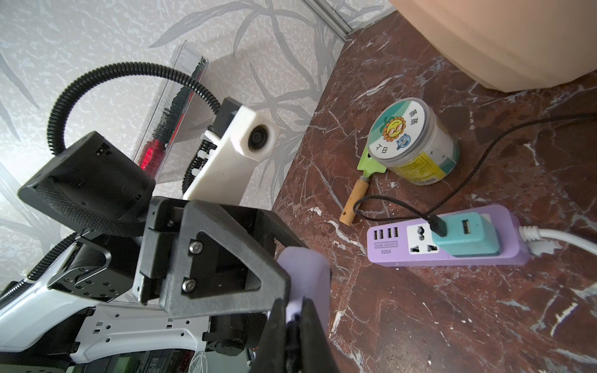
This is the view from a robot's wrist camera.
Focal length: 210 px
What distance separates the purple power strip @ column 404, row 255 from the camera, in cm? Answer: 26.6 cm.
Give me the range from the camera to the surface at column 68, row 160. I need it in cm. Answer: 14.2 cm.
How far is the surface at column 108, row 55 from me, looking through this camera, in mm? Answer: 485 mm.
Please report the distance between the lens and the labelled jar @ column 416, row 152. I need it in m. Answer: 0.246 m.
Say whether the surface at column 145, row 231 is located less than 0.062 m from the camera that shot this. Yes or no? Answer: No.
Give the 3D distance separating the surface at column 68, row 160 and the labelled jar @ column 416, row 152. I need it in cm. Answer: 31.7 cm.
